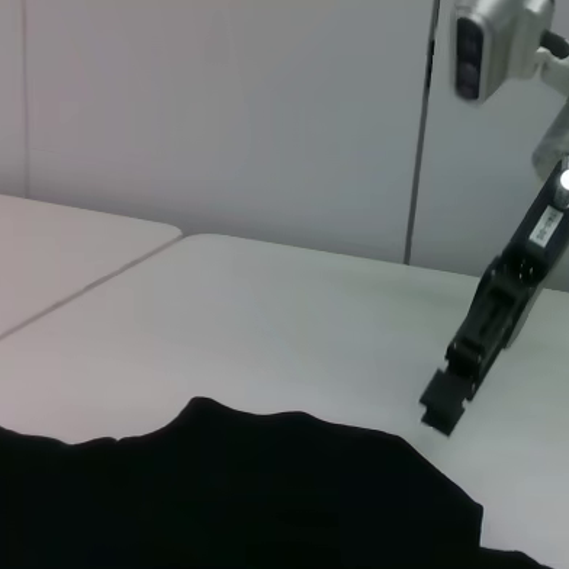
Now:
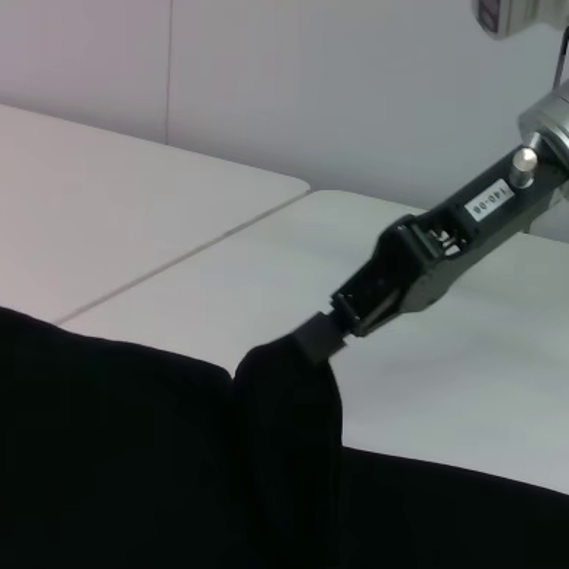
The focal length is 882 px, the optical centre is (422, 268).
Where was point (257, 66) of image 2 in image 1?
[119, 111]
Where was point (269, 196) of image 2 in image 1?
[138, 244]
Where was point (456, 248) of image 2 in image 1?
moved
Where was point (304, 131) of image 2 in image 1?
[173, 175]
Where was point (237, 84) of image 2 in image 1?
[99, 131]
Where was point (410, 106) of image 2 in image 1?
[280, 144]
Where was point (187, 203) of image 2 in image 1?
[48, 258]
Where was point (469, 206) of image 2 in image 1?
moved
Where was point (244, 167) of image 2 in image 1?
[112, 216]
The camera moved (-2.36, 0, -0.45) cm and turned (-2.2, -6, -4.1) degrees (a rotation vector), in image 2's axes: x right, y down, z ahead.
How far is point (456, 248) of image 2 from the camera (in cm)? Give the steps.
In image 1: it moved, so can't triangulate
Depth by eye ≈ 40.5 cm
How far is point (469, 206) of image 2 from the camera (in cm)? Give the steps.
In image 1: it moved, so can't triangulate
Depth by eye ≈ 40.6 cm
